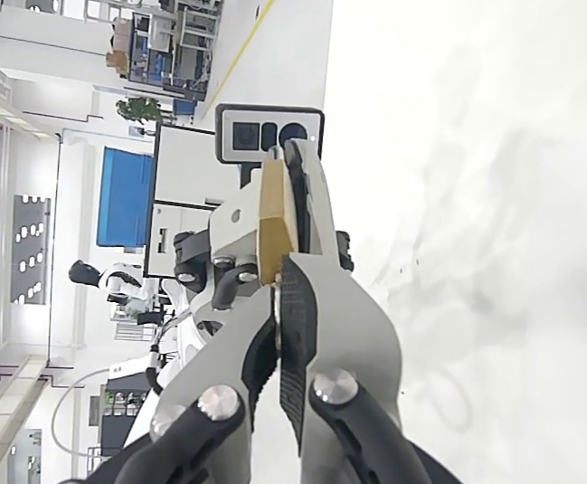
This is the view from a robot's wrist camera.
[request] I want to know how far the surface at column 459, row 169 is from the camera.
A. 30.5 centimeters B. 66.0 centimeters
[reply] A.
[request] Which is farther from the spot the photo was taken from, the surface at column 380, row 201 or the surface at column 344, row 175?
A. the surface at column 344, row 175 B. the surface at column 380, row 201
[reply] A.
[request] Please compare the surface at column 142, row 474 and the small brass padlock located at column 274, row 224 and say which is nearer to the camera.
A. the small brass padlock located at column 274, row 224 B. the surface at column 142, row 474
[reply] B.
